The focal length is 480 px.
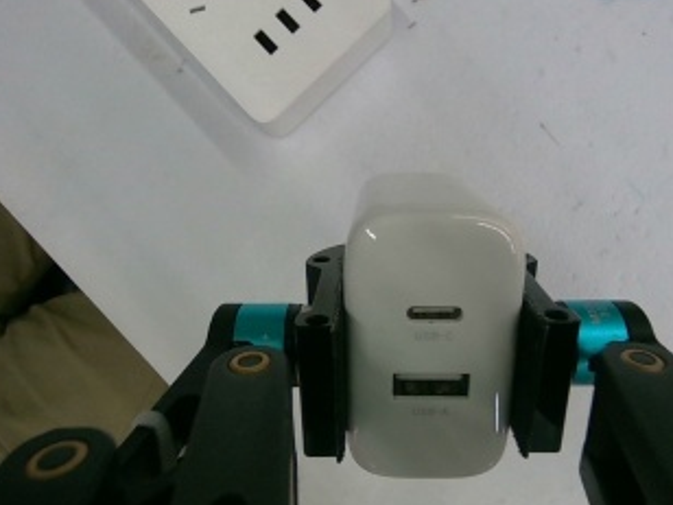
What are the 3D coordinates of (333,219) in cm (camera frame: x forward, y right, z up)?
(25.0, -0.1, 1.7)

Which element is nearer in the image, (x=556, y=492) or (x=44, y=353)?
(x=556, y=492)

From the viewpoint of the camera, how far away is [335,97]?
24.8 centimetres

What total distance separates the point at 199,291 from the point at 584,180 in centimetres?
21.0

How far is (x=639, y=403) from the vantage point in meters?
0.059

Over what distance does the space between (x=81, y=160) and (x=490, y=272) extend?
24.9 cm

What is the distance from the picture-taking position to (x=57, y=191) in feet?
0.866

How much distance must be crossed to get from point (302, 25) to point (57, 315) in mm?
342

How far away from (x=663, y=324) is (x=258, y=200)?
0.727ft

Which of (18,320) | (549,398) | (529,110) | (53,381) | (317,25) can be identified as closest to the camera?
(549,398)

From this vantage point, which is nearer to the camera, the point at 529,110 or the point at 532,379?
the point at 532,379

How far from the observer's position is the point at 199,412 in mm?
61

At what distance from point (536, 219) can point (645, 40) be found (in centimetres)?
10.6

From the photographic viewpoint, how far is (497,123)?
0.789 feet

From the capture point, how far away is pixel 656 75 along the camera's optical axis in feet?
0.759

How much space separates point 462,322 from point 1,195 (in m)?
0.278

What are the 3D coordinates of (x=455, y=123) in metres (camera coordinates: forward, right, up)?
(0.243, 0.062, 0.067)

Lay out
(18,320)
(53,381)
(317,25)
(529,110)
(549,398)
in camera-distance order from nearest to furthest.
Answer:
1. (549,398)
2. (317,25)
3. (529,110)
4. (53,381)
5. (18,320)

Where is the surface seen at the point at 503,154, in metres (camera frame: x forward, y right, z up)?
(0.241, 0.087, 0.051)

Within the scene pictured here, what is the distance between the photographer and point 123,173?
260 millimetres

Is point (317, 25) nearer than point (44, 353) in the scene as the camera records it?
Yes

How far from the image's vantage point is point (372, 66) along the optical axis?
0.246 meters

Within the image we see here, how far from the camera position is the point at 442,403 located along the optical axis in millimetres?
88
